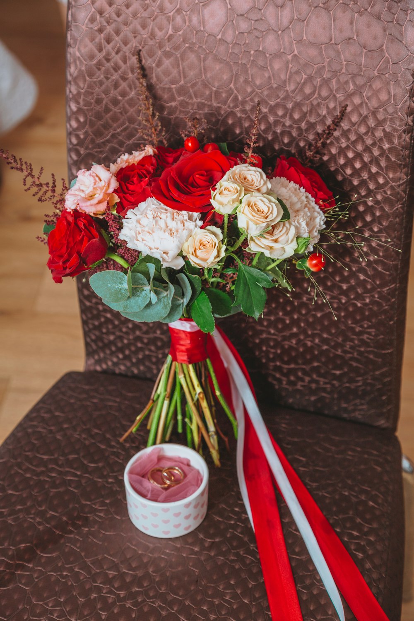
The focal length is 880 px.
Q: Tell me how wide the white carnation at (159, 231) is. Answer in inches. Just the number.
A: 2.5
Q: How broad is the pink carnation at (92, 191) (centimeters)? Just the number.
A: 5.6
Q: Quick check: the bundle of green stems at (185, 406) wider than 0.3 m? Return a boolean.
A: False
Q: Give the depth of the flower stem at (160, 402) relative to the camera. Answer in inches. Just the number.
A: 39.5
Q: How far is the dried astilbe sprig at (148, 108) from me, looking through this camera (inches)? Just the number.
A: 36.5
